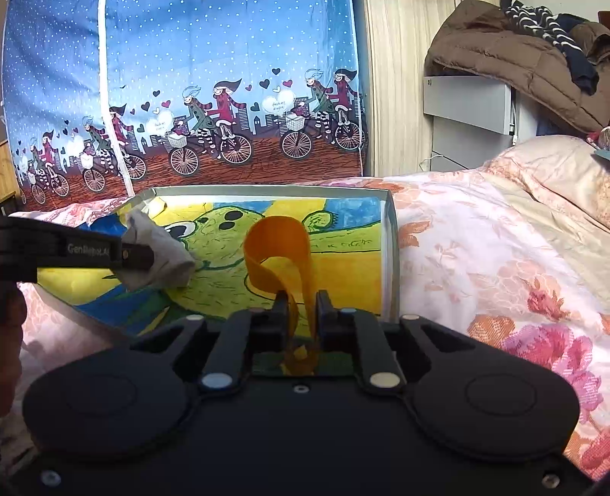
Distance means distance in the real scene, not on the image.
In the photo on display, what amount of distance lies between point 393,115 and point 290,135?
0.368 metres

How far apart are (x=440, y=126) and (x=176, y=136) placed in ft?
2.835

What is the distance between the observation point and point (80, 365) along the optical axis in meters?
0.050

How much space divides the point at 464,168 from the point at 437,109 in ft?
0.695

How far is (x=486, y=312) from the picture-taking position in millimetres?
158

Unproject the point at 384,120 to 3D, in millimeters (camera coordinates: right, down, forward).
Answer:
(271, -422, 893)

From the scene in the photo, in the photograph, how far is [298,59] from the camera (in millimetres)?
760

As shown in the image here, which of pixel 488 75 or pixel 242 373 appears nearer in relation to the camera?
pixel 242 373

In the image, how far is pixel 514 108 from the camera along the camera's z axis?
1.523 ft

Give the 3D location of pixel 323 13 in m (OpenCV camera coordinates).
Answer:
(0.057, -0.740, 0.695)

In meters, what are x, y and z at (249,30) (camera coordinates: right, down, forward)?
(-0.174, -0.658, 0.691)

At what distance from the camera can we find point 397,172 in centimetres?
98.2

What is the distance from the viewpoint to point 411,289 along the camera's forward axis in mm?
187

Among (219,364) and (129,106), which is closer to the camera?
(219,364)

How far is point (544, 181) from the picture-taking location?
369 millimetres

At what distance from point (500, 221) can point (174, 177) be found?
2.976ft

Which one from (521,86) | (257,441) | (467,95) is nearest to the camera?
(257,441)

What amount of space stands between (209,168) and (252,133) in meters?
0.182

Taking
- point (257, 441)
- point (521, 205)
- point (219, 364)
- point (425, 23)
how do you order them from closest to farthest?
point (257, 441) → point (219, 364) → point (521, 205) → point (425, 23)

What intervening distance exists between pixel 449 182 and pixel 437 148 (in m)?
0.607

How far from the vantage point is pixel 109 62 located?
0.631 metres

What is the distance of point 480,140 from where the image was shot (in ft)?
2.043
